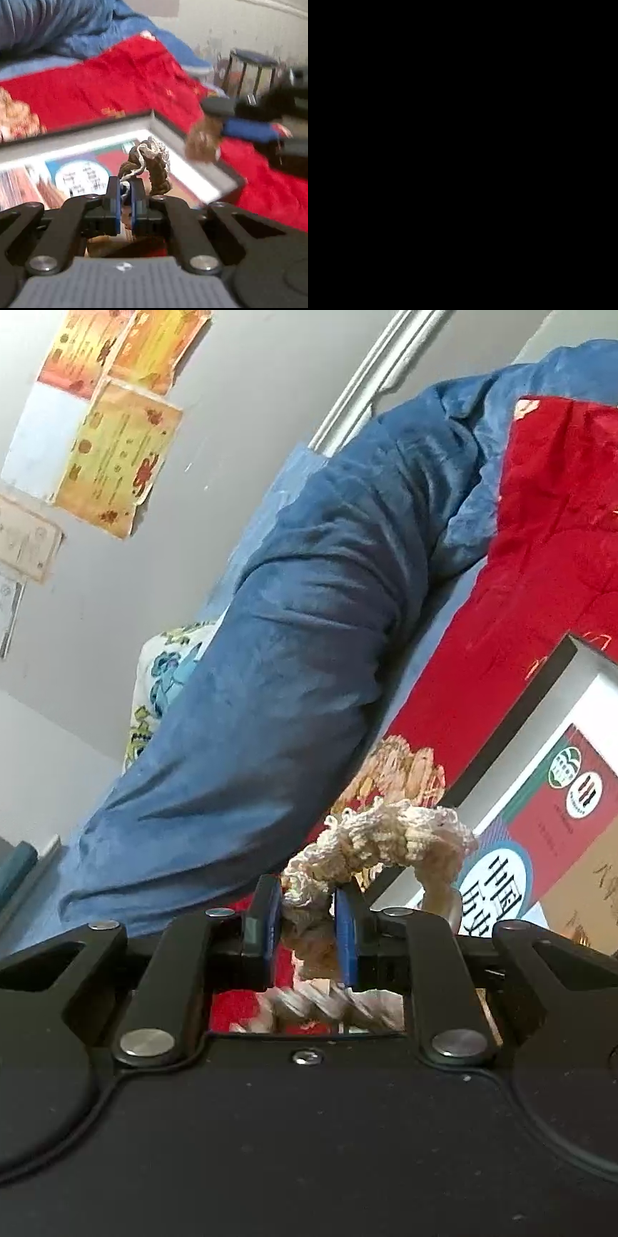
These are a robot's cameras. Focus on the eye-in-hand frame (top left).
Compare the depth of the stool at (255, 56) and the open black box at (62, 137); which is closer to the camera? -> open black box
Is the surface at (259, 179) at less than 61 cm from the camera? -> yep
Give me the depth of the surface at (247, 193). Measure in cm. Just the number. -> 39.4
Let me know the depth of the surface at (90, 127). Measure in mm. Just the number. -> 421
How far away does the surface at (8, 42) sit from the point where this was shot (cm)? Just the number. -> 63.4
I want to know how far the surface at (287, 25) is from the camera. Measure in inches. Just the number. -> 73.8
